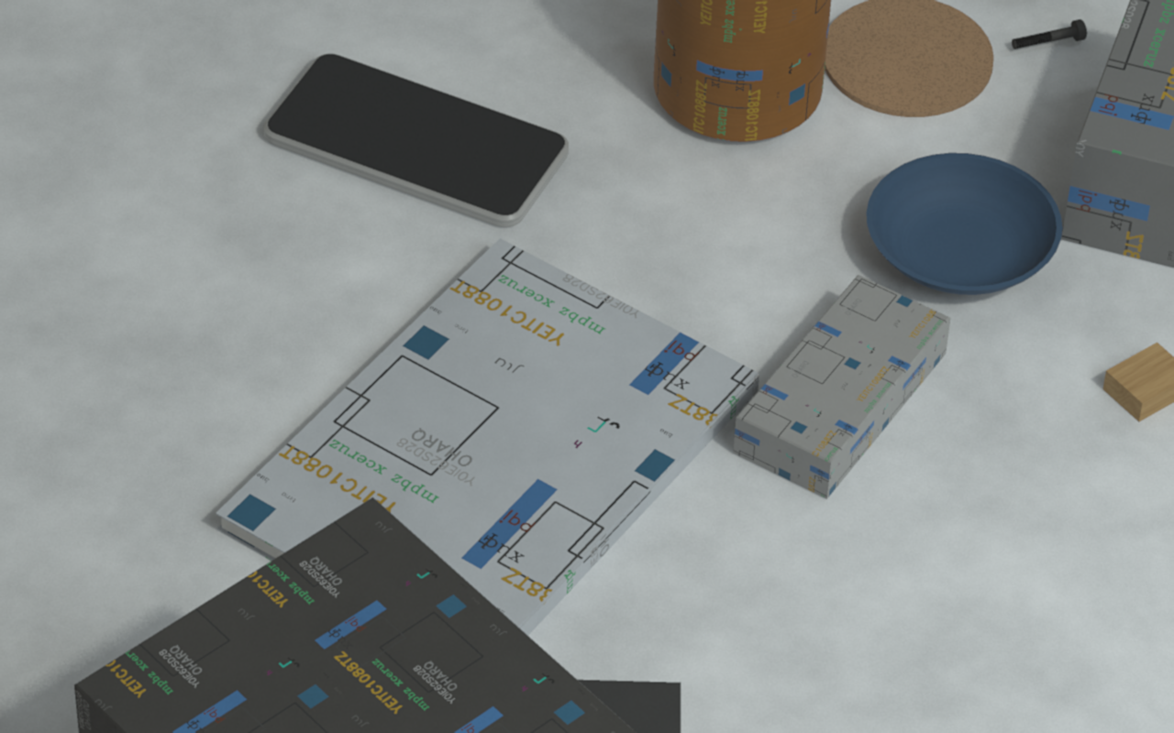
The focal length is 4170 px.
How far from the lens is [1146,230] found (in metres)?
2.097

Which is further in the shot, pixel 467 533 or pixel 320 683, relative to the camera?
pixel 467 533

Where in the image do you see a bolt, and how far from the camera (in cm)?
(1055,35), 221.6 cm

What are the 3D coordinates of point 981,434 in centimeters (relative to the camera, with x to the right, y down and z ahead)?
(19.2, 3.3, 202.7)

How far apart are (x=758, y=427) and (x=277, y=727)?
1.244ft

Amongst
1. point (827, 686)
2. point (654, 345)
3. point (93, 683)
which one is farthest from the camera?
point (654, 345)

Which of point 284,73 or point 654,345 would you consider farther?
point 284,73

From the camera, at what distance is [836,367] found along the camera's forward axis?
2.018 meters

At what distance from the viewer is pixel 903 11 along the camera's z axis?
7.320 ft

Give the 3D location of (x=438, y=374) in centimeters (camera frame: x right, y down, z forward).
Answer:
(-7.2, 0.4, 202.8)

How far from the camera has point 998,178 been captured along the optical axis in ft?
6.978

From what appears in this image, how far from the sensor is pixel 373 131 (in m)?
2.150

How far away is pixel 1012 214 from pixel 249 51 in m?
0.412

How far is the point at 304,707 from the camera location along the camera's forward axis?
1.703 meters

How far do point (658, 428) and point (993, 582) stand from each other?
0.586ft

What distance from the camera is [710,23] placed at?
210.2cm

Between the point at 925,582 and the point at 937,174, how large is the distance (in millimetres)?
261

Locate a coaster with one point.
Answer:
[908,57]

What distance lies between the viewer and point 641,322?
2.056 m
